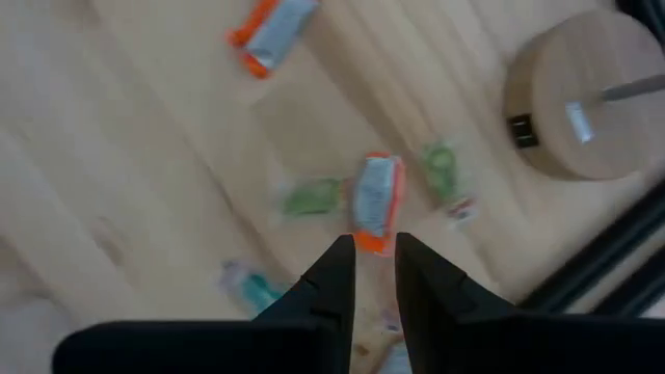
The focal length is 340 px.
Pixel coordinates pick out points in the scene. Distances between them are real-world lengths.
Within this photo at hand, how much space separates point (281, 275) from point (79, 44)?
0.704 ft

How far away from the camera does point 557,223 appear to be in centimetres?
30.6

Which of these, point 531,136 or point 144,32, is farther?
point 531,136

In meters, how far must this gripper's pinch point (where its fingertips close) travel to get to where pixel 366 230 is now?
0.156

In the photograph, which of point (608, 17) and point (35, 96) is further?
point (608, 17)

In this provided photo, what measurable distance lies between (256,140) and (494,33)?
0.729 feet

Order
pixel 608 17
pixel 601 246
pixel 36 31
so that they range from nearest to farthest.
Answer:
pixel 36 31 < pixel 608 17 < pixel 601 246

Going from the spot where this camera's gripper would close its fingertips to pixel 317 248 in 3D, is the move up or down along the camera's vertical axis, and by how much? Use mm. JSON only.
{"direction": "down", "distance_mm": 28}

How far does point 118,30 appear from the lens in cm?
23.3

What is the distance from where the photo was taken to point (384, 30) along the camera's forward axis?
27.1cm

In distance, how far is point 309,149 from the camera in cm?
26.1

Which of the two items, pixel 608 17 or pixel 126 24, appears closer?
pixel 126 24

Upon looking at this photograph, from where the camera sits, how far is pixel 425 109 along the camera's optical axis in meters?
0.279

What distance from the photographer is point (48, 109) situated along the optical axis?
0.226 meters

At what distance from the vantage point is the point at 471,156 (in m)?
0.288

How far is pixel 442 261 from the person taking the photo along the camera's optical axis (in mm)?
83

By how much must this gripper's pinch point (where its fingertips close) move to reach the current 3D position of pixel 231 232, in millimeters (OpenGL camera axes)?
(-88, -14, -142)

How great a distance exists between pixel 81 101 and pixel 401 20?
24.4 cm

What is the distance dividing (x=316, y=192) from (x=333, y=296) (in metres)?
0.198

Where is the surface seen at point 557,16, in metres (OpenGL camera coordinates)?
(0.200, 0.155, -0.302)

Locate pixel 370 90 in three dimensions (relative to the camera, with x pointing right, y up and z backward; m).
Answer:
(0.028, 0.078, -0.269)

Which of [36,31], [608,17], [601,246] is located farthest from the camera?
[601,246]

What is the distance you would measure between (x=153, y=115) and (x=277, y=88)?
3.57 inches

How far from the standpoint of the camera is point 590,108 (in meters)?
0.272

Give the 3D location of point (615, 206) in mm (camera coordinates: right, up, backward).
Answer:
(266, -17, -318)

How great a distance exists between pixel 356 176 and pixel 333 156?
0.025 meters

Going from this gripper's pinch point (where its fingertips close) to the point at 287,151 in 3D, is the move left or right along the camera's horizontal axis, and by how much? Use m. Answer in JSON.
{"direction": "left", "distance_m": 0.047}
